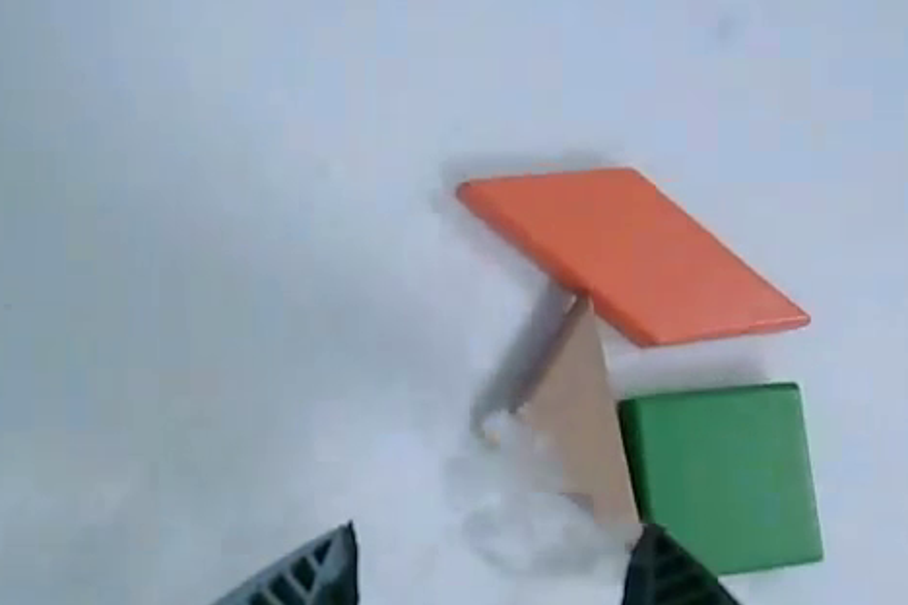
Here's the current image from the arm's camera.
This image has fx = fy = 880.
Q: Reading the photo left to right like a line of English text, do you come to the green square before or after the photo's centre?
1: before
2: after
A: 2
Q: If every pixel's x were replaced by width minus x, which side would the green square land on, right or left?
1: right
2: left
A: 2
